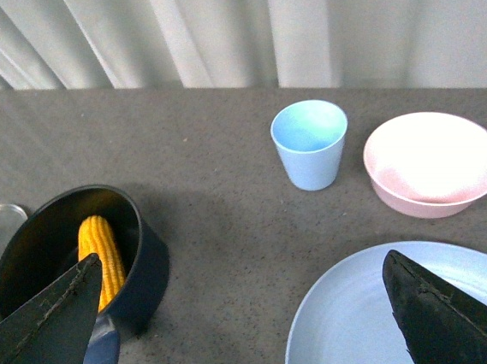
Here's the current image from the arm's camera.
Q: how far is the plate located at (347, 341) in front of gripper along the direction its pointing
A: 11.1 cm
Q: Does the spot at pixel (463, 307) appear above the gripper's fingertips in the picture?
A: No
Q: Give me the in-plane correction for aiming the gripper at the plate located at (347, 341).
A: Right 10.8 cm and down 19.5 cm
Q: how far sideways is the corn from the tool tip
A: Left 14.4 cm
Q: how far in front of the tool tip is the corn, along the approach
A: 23.5 cm
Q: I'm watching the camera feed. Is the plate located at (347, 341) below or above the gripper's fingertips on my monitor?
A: Below
